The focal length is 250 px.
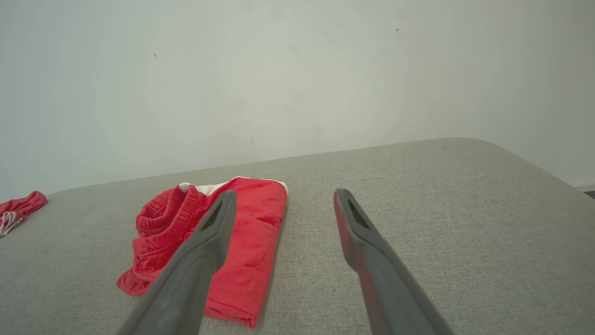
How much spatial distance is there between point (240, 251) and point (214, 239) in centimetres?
15.5

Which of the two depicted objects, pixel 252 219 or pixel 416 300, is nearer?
pixel 416 300

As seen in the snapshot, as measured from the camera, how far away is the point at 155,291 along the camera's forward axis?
0.060 metres

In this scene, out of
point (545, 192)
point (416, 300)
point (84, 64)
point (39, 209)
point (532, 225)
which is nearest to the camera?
point (416, 300)

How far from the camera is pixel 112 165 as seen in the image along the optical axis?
735 mm

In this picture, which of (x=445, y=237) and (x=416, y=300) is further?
(x=445, y=237)

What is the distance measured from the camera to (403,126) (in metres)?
0.648

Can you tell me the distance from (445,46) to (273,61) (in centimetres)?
39.6

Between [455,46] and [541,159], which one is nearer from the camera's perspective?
[455,46]

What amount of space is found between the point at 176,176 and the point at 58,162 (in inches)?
22.09

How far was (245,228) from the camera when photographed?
0.807ft

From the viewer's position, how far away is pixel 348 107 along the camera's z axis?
63.8 centimetres

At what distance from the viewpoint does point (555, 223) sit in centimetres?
24.3

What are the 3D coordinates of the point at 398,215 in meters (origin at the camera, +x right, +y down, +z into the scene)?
(0.118, 0.056, 0.282)

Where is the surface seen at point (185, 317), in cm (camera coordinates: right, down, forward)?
(-2.9, 3.9, 5.9)

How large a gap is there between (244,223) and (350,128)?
0.479 m

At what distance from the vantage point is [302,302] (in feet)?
0.669

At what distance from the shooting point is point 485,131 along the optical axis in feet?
2.105

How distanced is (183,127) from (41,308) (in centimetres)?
51.7

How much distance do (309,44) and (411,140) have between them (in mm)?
353

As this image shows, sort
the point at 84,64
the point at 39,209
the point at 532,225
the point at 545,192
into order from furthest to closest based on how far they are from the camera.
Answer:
1. the point at 84,64
2. the point at 39,209
3. the point at 545,192
4. the point at 532,225

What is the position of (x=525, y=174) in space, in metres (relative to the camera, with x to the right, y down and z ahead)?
(0.318, 0.010, 0.334)

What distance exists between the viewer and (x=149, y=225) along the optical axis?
23.9 cm
